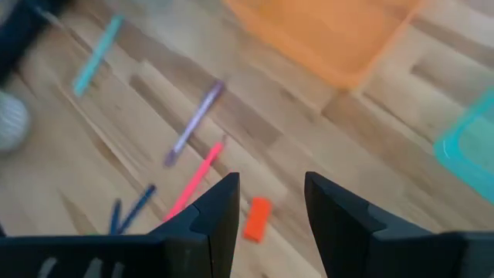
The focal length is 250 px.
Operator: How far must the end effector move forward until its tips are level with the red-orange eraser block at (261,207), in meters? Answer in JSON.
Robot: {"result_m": 0.145}
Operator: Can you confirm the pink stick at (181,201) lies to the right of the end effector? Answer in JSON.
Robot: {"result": false}
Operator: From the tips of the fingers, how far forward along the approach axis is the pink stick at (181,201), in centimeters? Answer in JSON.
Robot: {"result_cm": 17.3}
